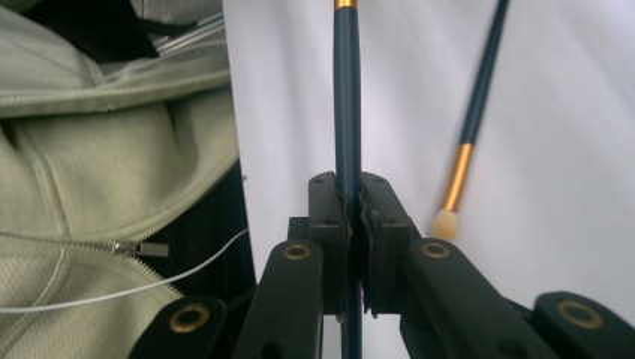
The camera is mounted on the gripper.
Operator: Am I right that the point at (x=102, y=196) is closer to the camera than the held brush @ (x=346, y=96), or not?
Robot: Nope.
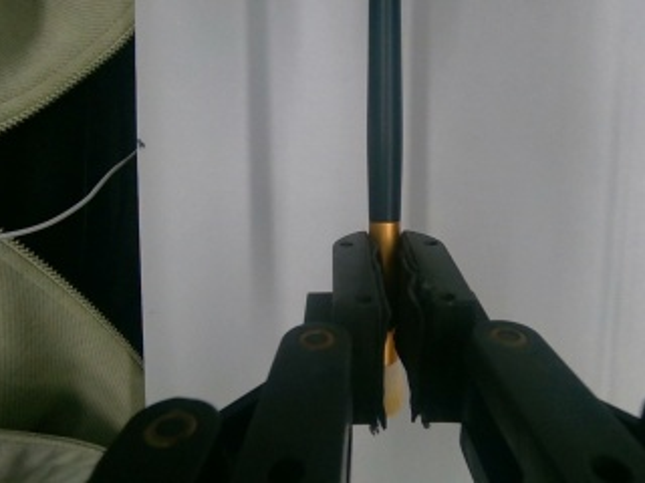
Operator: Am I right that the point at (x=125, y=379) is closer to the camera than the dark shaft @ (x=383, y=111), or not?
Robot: Nope.
